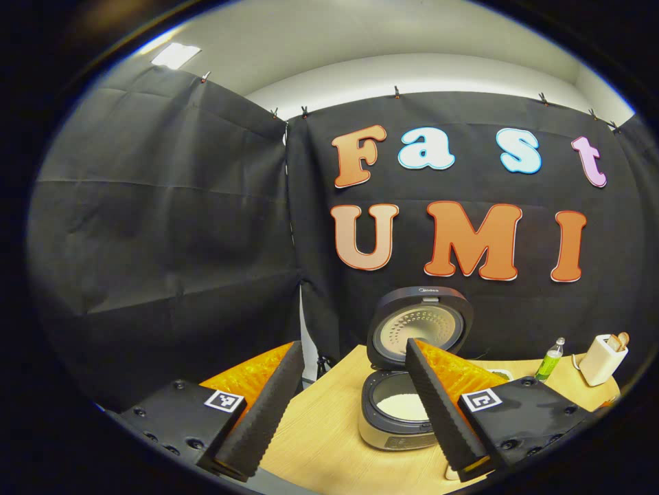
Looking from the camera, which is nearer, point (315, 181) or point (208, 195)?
point (208, 195)

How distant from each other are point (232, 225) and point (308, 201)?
43.8 centimetres

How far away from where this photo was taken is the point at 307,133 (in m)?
1.11

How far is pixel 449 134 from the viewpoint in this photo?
71.8cm

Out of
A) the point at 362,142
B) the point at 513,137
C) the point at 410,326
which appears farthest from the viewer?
the point at 362,142

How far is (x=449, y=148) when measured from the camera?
72.5 cm

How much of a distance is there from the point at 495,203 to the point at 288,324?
1167mm

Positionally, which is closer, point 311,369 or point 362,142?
point 362,142

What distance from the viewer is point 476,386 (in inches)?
2.63

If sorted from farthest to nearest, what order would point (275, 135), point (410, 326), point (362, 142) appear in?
1. point (275, 135)
2. point (362, 142)
3. point (410, 326)

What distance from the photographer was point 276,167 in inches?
43.51

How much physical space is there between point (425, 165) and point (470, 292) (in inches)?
24.03

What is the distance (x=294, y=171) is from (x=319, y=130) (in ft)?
0.98

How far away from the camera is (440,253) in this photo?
76.2 cm

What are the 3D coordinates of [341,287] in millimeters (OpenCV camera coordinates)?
(59, 233, 1101)

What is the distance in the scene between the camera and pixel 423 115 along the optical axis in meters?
0.78

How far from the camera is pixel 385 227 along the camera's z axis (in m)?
0.89

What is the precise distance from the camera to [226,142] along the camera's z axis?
0.79m

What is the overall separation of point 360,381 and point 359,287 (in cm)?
48.8

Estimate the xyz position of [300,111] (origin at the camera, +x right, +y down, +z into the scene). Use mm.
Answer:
(-207, -962, 1127)

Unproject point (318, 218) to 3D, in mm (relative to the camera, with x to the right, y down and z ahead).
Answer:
(-56, -167, 1125)

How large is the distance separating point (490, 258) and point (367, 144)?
0.78m

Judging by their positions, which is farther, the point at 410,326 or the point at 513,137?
the point at 513,137
